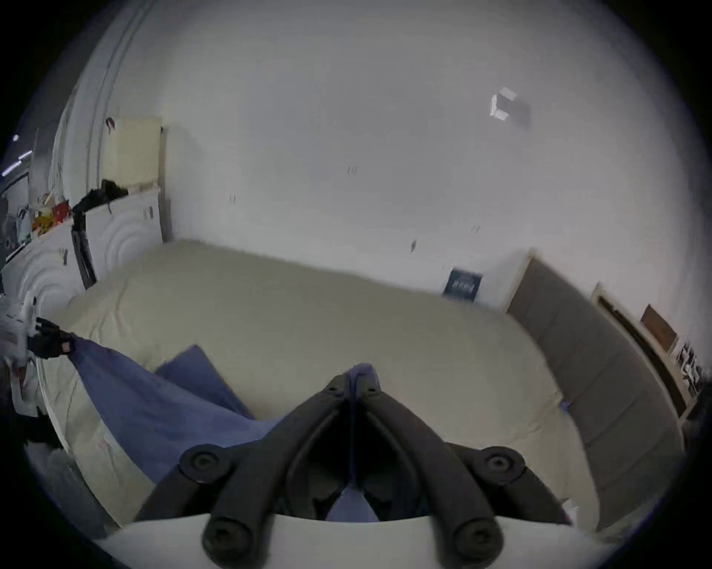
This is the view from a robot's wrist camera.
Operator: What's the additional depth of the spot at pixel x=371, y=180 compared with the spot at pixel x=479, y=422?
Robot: Approximately 46cm.
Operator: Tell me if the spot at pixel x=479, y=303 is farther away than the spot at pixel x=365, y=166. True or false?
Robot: True
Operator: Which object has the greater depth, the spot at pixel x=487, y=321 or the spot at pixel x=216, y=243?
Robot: The spot at pixel x=216, y=243, by depth.
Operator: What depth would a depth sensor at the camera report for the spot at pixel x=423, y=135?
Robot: It's 74cm away.
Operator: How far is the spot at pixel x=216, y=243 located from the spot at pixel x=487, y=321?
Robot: Estimated: 159cm.
